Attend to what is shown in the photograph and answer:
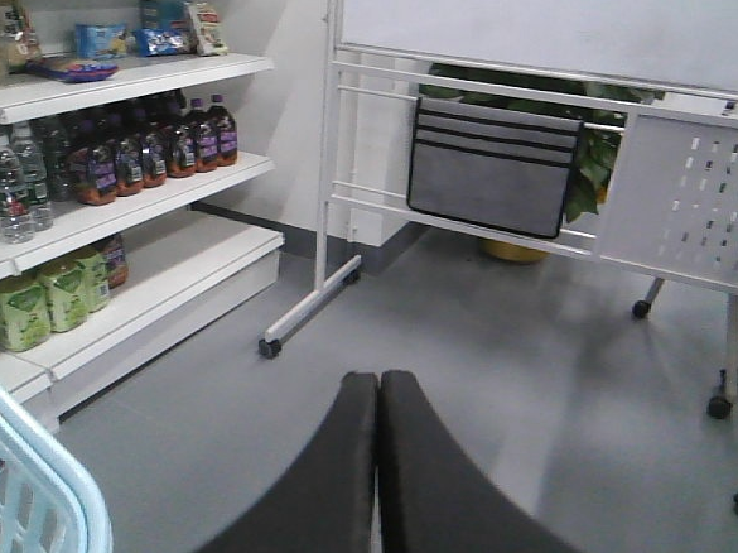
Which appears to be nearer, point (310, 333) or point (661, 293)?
point (310, 333)

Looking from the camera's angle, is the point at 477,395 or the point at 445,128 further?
the point at 477,395

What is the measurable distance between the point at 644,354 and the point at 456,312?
0.57 m

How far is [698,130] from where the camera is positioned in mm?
1299

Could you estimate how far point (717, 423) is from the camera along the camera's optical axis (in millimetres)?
1600

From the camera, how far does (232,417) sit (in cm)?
150.4

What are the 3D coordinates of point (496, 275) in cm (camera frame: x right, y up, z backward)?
(46.6, 0.2, -228.5)

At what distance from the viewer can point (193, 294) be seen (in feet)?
5.65

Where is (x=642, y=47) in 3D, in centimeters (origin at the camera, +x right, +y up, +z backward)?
(56.5, 47.4, -128.3)

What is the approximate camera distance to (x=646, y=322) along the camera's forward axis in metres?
2.05

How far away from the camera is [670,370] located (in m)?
1.81

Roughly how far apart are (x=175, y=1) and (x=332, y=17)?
0.56m

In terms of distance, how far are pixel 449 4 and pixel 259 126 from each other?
0.96m

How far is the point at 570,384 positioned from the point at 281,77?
1.32m

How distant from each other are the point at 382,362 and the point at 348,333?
170 mm

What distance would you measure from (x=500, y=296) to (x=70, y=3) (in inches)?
60.54

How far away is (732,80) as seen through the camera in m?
1.24

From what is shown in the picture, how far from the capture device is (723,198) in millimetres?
1337

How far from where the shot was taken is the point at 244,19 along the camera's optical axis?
203.7 cm

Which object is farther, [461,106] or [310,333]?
[310,333]

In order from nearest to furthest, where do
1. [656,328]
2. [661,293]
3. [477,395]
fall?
[477,395], [656,328], [661,293]

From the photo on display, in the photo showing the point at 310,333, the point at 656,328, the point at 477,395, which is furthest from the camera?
the point at 656,328

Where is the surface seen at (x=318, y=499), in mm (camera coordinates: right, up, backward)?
(-6, -26, -75)
